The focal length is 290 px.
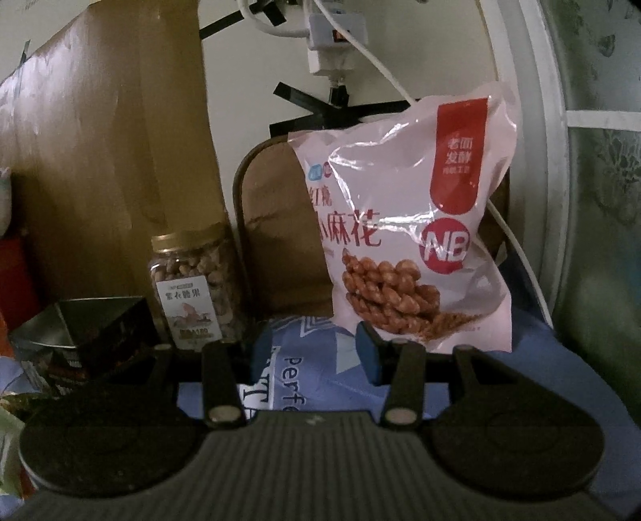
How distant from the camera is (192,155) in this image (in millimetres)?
337

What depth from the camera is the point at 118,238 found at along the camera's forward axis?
367mm

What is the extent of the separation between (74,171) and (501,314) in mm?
561

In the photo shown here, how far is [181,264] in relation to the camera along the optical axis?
0.291m

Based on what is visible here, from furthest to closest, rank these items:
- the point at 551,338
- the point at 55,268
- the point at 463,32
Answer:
the point at 55,268 > the point at 463,32 > the point at 551,338

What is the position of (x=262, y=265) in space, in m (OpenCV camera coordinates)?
(-0.062, 0.011, 0.371)

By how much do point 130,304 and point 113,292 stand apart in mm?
155

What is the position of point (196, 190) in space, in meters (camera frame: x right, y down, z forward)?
(-0.146, -0.085, 0.352)

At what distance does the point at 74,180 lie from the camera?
0.332m

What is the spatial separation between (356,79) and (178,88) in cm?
22.3

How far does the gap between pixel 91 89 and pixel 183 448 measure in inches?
18.44

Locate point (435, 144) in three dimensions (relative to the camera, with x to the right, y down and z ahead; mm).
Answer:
(95, -86, 203)

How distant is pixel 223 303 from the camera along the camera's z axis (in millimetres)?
304

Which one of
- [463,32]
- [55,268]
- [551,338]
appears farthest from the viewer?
[55,268]

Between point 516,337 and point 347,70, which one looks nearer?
point 516,337

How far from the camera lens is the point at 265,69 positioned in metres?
0.309

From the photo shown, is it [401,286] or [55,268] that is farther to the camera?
[55,268]

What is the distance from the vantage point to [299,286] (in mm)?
375

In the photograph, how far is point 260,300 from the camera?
38.4cm

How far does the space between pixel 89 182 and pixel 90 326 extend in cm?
22.7

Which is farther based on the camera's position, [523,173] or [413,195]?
[523,173]

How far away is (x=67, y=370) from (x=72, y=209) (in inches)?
10.48

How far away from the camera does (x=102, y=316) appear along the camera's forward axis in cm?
26.2
